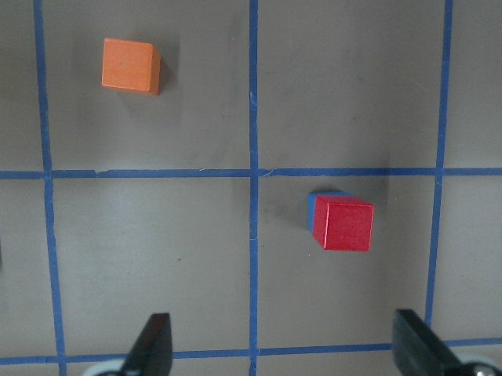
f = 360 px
distance from fingertips to the blue block at pixel (311, 209) (cm) = 28.5
